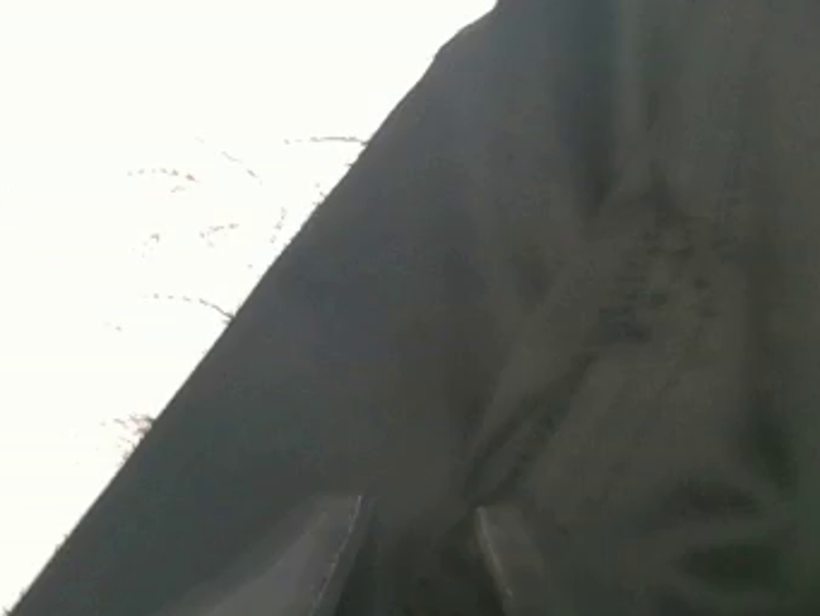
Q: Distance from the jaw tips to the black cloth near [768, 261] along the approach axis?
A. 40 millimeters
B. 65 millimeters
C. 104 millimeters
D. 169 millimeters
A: A. 40 millimeters
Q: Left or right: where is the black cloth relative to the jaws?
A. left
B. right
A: B. right
